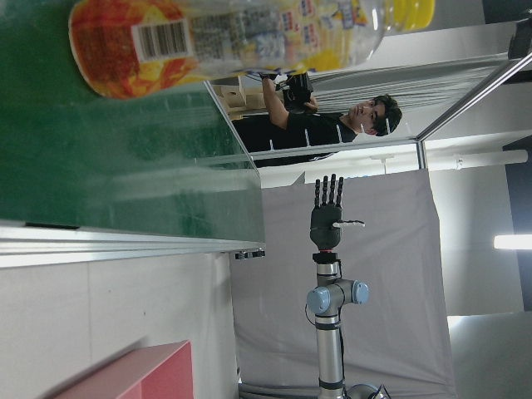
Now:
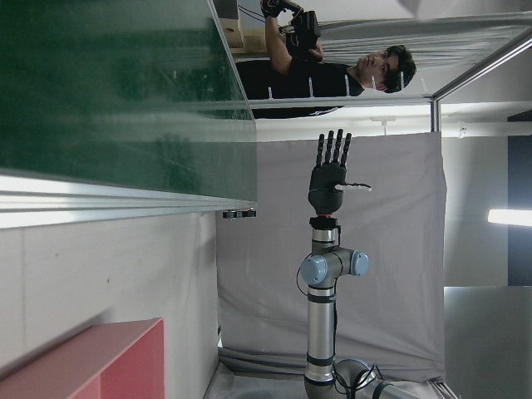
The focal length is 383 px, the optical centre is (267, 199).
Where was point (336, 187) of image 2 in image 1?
[333, 225]
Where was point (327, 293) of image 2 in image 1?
[332, 321]
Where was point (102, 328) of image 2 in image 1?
[142, 350]
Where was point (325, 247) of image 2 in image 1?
[329, 279]
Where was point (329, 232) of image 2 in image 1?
[331, 265]
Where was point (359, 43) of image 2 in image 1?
[351, 91]
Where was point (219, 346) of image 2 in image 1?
[240, 382]
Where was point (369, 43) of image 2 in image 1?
[360, 91]
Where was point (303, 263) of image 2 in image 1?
[309, 295]
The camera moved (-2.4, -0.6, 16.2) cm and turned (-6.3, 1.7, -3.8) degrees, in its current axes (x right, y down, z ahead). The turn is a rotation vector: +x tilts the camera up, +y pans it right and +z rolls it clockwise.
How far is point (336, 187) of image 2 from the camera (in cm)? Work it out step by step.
Same point in image 1: (333, 225)
Lens distortion: small
With the camera's turn undone = (333, 225) rotated by (6.3, -1.7, 3.8) degrees = (321, 187)
Shift in x = 321 − 336 = -15 px
Pixels from centre = 321 − 267 = 54 px
Depth = (focal length × move right − pixels from centre × move ahead) / shift = (383 × (-2.4) − 54 × 16.2) / (-15) = (-919.2 − 874.8) / (-15) = -1794 / (-15) = 119.6 cm
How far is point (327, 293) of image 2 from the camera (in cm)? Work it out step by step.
Same point in image 1: (332, 321)
Lens distortion: small
With the camera's turn undone = (332, 321) rotated by (6.3, -1.7, 3.8) degrees = (312, 279)
Shift in x = 312 − 327 = -15 px
Pixels from centre = 312 − 267 = 45 px
Depth = (focal length × move right − pixels from centre × move ahead) / shift = (383 × (-2.4) − 45 × 16.2) / (-15) = (-919.2 − 729) / (-15) = -1648.2 / (-15) = 109.9 cm
